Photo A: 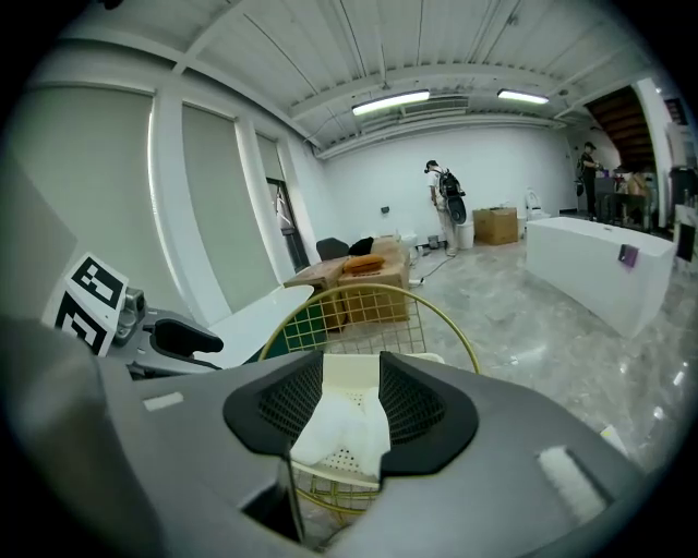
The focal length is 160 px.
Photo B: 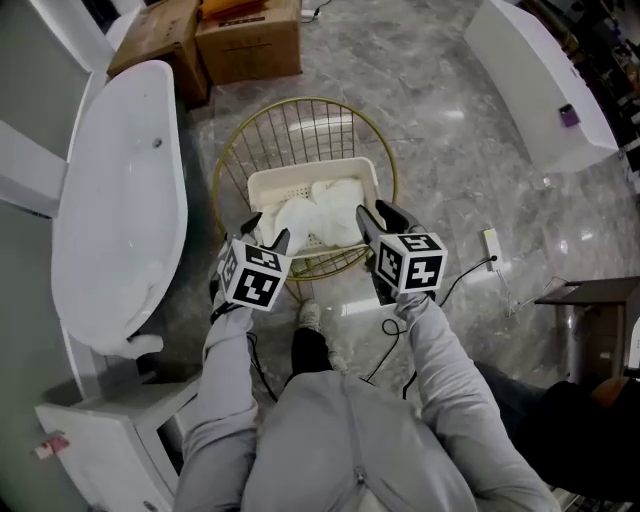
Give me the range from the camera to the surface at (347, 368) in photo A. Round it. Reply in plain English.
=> About 0.4 metres.
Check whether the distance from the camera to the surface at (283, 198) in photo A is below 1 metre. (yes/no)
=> No.
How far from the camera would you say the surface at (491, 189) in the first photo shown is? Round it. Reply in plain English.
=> It's about 2.5 metres away.
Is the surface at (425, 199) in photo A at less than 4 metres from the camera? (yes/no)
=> Yes.
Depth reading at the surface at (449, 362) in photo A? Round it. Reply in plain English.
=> About 0.8 metres from the camera.
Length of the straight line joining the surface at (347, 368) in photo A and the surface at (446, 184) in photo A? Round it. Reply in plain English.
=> That's roughly 2.7 metres.
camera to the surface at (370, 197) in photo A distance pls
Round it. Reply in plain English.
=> Somewhere near 3.3 metres.
